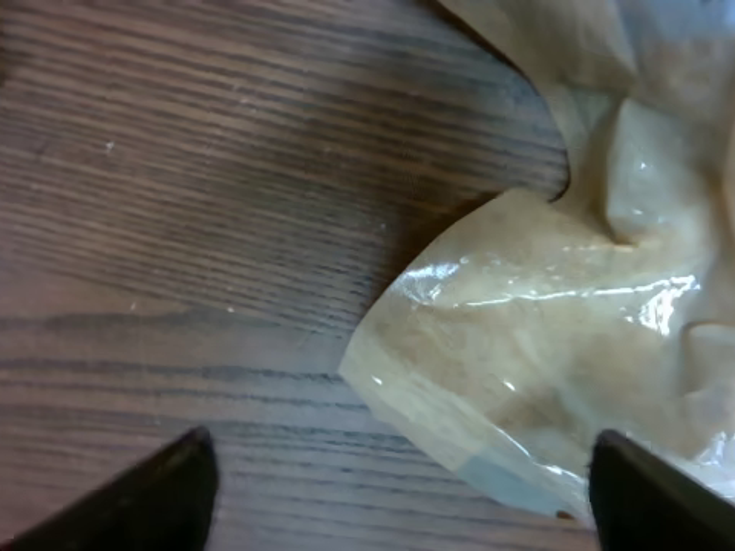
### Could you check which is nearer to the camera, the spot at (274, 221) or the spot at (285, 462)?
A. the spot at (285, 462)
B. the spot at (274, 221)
B

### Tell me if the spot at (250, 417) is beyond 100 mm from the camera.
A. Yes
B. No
A

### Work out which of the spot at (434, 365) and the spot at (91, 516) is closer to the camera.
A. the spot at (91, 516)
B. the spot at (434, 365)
A

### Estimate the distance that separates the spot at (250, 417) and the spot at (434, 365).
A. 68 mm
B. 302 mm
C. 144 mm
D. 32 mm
A

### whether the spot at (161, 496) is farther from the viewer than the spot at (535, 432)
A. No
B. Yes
A

